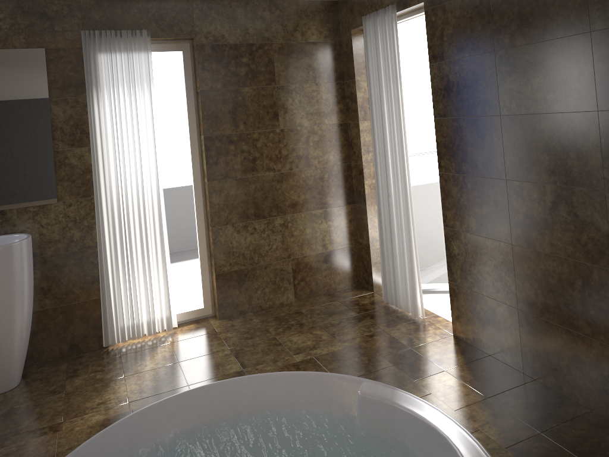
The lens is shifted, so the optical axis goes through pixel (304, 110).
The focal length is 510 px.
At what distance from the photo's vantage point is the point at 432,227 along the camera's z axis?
168 inches

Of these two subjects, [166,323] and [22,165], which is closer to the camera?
[22,165]

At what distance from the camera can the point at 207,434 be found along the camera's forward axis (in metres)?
2.39

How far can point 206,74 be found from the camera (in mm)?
4016

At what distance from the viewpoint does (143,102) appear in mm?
3785

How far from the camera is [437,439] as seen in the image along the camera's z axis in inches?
81.8

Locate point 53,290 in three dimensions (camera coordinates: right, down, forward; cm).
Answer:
(-173, 124, 353)

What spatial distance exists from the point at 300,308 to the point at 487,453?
229 centimetres

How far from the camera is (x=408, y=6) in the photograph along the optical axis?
11.7 feet

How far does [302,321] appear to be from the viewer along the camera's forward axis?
3808 mm

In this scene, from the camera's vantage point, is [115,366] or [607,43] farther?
[115,366]

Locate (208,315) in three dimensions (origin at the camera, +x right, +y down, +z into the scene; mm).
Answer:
(-759, 1623, 4063)

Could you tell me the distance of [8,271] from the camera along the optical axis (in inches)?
121

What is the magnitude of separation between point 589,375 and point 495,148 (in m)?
1.18

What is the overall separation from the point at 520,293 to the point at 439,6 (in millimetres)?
1743

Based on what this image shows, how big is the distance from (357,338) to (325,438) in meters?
1.18

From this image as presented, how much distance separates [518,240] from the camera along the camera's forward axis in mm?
2796

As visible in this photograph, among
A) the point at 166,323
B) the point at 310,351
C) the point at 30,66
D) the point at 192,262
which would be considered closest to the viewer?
the point at 310,351

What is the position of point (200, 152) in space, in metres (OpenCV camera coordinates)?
(-0.83, 0.34, 4.09)

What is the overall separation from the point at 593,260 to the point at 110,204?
300 centimetres

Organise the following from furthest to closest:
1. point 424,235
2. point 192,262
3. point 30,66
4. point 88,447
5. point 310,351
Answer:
point 192,262
point 424,235
point 30,66
point 310,351
point 88,447

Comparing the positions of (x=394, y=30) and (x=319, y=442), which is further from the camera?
(x=394, y=30)

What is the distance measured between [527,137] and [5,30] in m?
3.36
